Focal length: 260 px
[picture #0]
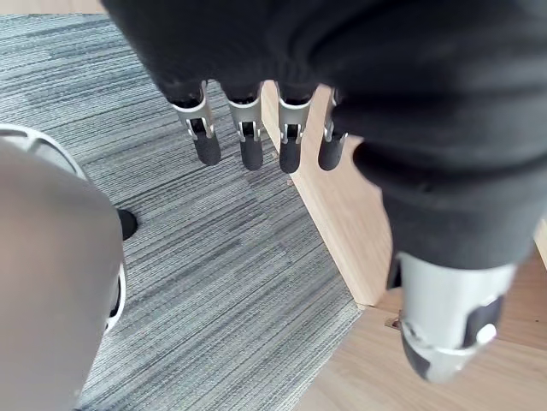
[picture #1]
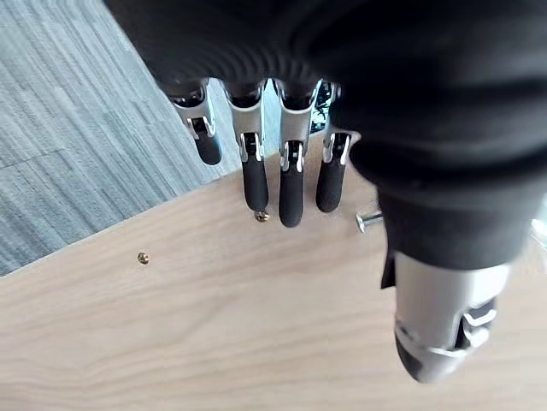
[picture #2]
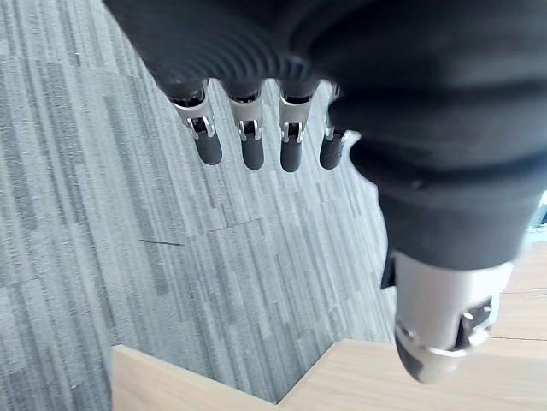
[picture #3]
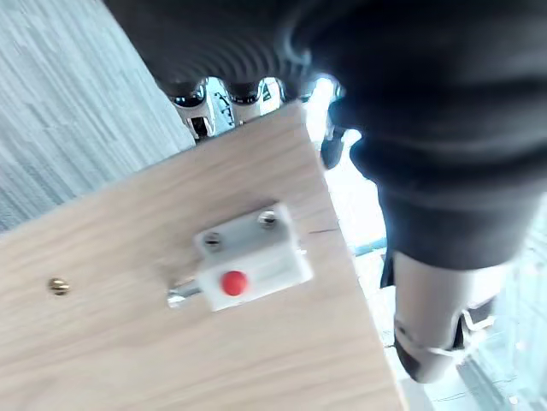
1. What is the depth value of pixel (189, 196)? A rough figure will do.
8 centimeters
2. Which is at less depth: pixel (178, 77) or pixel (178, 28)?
pixel (178, 28)
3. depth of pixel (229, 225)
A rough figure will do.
8 centimeters
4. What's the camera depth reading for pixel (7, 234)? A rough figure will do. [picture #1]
60 centimeters
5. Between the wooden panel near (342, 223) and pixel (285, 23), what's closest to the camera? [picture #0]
pixel (285, 23)
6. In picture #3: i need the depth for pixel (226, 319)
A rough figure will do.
10 centimeters
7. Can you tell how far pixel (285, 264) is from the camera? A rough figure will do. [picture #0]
65 centimeters
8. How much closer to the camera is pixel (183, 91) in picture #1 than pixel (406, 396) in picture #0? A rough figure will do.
32 centimeters
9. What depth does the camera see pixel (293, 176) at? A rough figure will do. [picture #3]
8 centimeters
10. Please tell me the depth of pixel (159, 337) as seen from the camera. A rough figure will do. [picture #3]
10 centimeters
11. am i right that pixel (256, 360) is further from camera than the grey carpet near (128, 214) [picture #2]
yes
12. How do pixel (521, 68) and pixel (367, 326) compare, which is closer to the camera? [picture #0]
pixel (521, 68)
